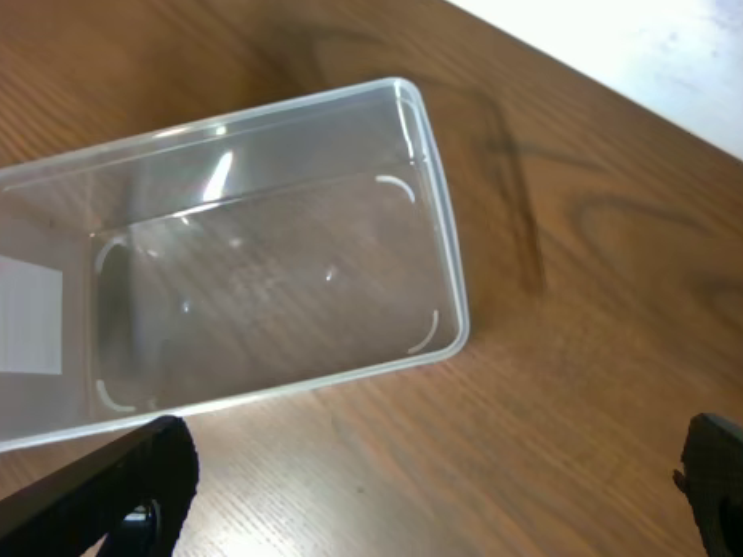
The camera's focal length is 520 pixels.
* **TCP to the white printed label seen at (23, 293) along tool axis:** 24.9 cm
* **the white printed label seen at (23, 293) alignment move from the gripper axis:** left by 28.9 cm and down by 9.7 cm
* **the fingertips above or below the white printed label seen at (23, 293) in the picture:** below
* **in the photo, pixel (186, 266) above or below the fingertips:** above
